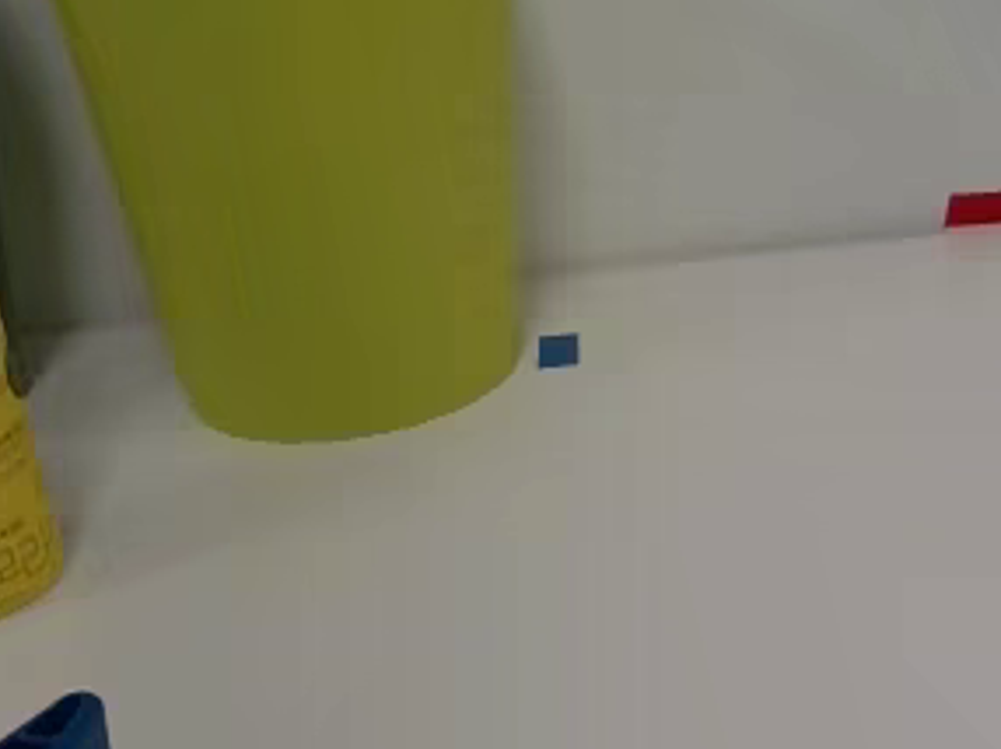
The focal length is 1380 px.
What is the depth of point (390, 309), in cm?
56.5
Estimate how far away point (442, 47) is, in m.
0.538
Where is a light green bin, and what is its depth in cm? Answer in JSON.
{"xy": [309, 134], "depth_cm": 52.3}
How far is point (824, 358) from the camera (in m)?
0.616
